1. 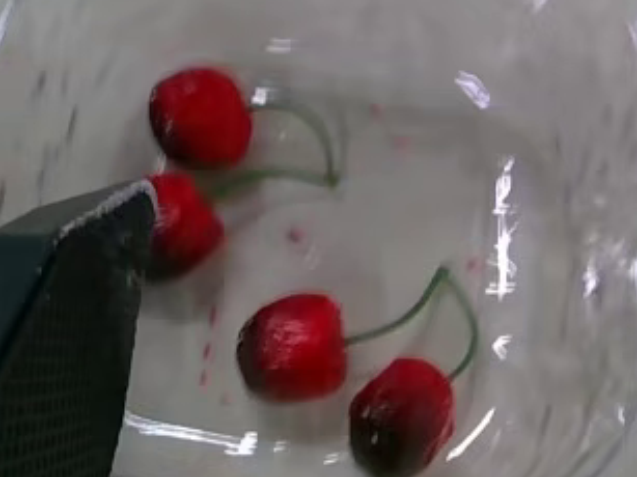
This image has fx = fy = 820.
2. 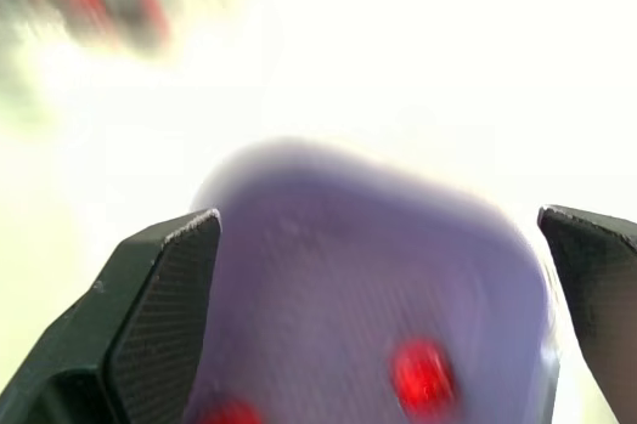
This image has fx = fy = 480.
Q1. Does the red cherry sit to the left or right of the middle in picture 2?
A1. right

